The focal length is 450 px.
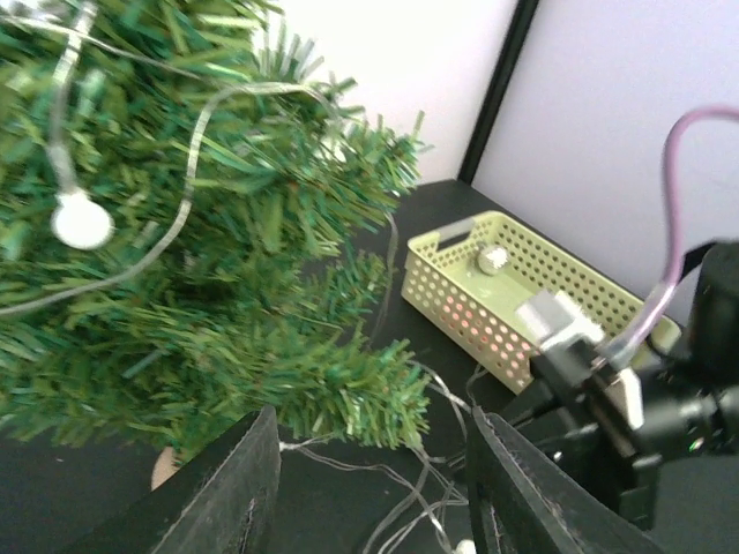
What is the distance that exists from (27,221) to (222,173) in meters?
0.064

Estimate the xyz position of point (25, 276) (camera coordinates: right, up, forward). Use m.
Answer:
(-0.111, 0.001, 0.144)

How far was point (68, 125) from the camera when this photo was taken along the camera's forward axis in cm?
12.8

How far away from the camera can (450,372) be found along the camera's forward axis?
1.743 feet

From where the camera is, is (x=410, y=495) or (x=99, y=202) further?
(x=410, y=495)

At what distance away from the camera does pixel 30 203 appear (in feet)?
0.454

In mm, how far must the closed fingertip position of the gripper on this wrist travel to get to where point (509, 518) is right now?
33

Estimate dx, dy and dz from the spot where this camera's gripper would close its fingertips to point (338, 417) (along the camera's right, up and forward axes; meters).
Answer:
(-0.018, -0.039, 0.143)

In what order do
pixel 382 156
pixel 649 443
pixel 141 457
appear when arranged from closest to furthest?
pixel 382 156
pixel 649 443
pixel 141 457

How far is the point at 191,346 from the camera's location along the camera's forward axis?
0.127 metres

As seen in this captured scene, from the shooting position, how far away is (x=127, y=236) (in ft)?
0.504

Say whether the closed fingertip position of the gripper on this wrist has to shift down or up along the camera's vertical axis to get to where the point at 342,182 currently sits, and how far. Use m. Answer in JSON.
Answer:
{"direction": "up", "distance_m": 0.071}

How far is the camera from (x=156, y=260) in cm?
14.8

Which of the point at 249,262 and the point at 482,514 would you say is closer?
the point at 482,514

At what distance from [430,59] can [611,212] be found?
416mm

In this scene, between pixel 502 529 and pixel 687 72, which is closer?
pixel 502 529

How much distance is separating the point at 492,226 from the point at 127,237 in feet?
1.994

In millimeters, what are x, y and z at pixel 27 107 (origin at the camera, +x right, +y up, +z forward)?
(-93, 46, 121)

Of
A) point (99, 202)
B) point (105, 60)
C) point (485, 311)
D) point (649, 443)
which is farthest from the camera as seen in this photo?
point (485, 311)

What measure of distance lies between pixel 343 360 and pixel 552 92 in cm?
80.2

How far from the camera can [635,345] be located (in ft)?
0.716

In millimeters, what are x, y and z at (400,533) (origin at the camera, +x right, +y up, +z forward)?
(24, -213, 377)

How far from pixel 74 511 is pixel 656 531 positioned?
509 millimetres

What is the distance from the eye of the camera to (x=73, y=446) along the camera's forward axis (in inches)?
14.93

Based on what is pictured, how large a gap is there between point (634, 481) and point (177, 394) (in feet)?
0.746

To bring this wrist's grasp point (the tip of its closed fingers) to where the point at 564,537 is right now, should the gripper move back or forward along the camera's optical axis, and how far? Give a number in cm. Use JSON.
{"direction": "back", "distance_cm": 4.4}

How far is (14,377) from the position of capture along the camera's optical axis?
0.156m
